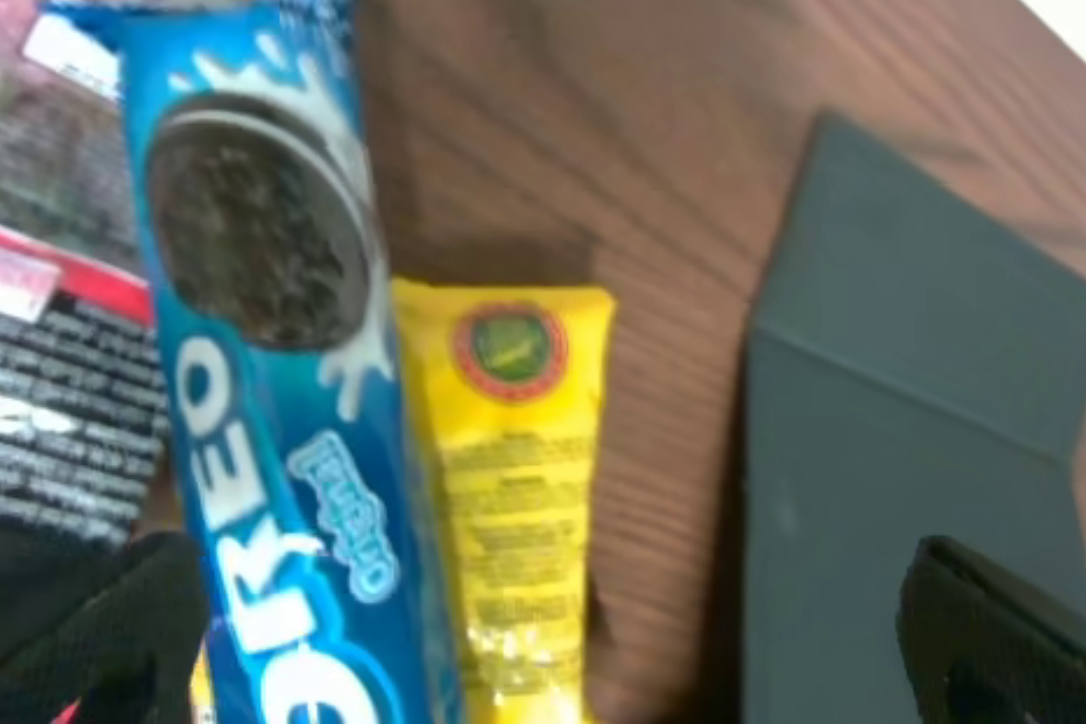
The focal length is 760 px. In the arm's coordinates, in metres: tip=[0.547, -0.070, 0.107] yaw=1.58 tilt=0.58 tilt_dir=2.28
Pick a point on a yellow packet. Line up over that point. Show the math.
Yellow packet: at (502, 343)
Where the gripper would land: (410, 457)
Offset right in the picture ≈ 0.031 m
Offset up in the picture ≈ 0.017 m
Picture right, in the arm's axes = (cos(yaw), sin(yaw)) = (cos(1.58), sin(1.58)) = (-0.009, 1.000)
Picture up, in the arm's axes = (-sin(yaw), cos(yaw)) = (-1.000, -0.009)
Move = offset right × picture right + offset up × picture up = 0.031 × (-0.009, 1.000) + 0.017 × (-1.000, -0.009) = (-0.017, 0.031) m
Goal = tip + move = (0.547, -0.070) + (-0.017, 0.031) = (0.530, -0.039) m
Distance to move = √((-0.017)² + 0.031²) = 0.035 m
Lined up to begin with (within 0.02 m)? 0.035 ≥ 0.02, so no
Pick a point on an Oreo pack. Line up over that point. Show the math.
Oreo pack: at (264, 250)
Where the gripper would land: (410, 457)
Offset right in the picture ≈ -0.026 m
Offset up in the picture ≈ 0.039 m
Picture right, in the arm's axes = (cos(yaw), sin(yaw)) = (cos(1.58), sin(1.58)) = (-0.009, 1.000)
Picture up, in the arm's axes = (-sin(yaw), cos(yaw)) = (-1.000, -0.009)
Move = offset right × picture right + offset up × picture up = -0.026 × (-0.009, 1.000) + 0.039 × (-1.000, -0.009) = (-0.039, -0.026) m
Goal = tip + move = (0.547, -0.070) + (-0.039, -0.026) = (0.508, -0.096) m
Distance to move = √((-0.039)² + (-0.026)²) = 0.047 m
Lined up to begin with (within 0.02 m)? 0.047 ≥ 0.02, so no
